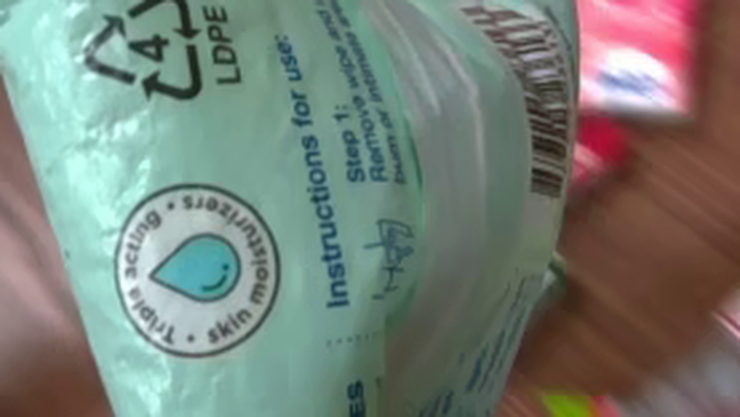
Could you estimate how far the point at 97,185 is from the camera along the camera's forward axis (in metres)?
0.067

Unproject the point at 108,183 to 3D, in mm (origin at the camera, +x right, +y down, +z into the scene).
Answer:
(-21, -2, 66)

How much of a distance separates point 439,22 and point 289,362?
0.042 metres

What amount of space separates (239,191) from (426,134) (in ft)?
0.068

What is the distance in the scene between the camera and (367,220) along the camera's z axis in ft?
0.239

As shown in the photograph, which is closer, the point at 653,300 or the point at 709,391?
the point at 709,391

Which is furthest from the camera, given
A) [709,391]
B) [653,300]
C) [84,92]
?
[653,300]

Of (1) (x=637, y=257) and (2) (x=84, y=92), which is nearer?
(2) (x=84, y=92)

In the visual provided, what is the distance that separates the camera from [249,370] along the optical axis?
6.8 cm

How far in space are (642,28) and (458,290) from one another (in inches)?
13.26

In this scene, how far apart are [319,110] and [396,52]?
0.013 m

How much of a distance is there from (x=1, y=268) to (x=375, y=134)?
48.6cm

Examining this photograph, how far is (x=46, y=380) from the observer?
1.612ft

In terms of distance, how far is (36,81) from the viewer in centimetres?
6.9

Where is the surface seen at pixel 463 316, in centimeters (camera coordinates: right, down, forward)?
(1.0, 1.1, 9.3)

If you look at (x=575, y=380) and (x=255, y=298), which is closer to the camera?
(x=255, y=298)

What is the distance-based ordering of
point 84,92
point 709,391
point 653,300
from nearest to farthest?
point 84,92 < point 709,391 < point 653,300

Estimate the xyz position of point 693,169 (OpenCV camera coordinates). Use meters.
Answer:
(0.149, -0.018, 0.414)

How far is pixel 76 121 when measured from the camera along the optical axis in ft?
0.219

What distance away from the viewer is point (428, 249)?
0.081 meters

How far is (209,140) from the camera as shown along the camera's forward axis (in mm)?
68

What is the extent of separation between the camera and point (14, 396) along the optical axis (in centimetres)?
49.6

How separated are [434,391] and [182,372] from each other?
0.120 feet
